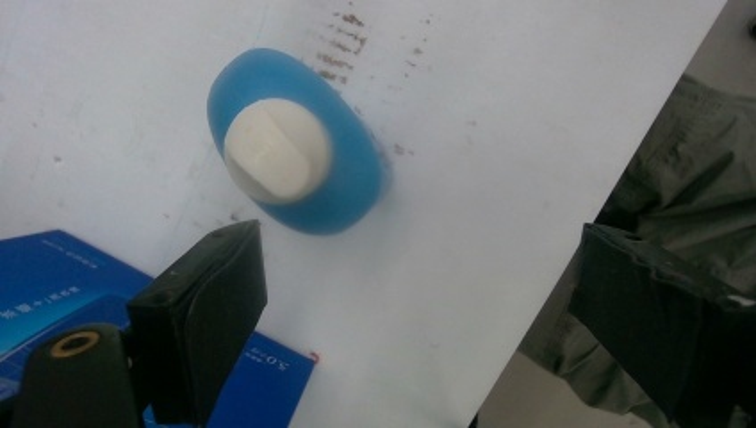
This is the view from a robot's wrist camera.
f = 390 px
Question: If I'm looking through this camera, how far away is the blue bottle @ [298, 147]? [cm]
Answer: 11.4 centimeters.

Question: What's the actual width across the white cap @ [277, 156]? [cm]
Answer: Somewhere near 3.3 centimeters.

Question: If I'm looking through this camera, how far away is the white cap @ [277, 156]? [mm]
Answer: 112 millimeters or so.

